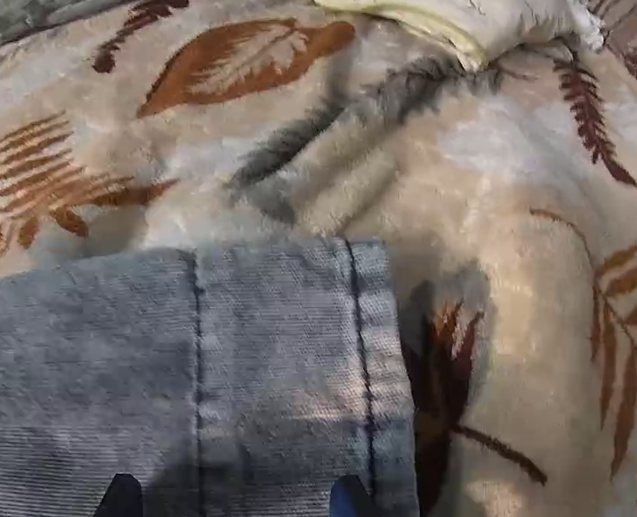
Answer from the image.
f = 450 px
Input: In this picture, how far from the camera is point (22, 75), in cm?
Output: Roughly 28.5 cm.
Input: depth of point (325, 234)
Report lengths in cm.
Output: I'd estimate 17.4 cm.
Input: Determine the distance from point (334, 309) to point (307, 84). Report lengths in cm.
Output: Around 16.8 cm, point to point.
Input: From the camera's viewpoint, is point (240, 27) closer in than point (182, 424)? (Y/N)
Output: N
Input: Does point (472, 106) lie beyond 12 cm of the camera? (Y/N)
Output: Y
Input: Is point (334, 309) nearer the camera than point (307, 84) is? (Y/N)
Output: Y
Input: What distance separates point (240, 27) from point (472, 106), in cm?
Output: Roughly 18.1 cm in a straight line.
